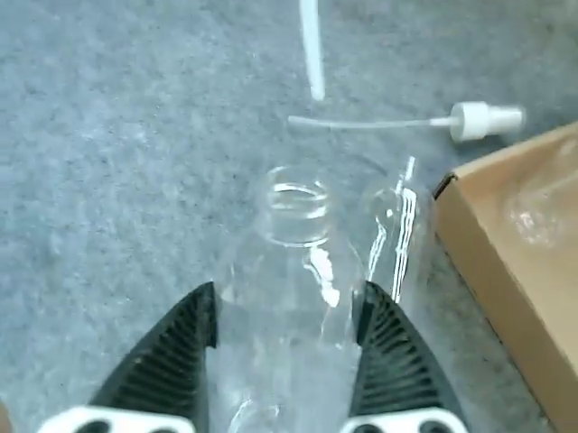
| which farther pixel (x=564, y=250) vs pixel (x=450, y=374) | pixel (x=564, y=250) |
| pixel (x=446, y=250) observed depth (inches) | 9 |
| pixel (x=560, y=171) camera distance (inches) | 10 |
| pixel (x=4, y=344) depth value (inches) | 7 |
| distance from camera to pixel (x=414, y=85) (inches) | 11 |
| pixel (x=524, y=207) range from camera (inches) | 10 |
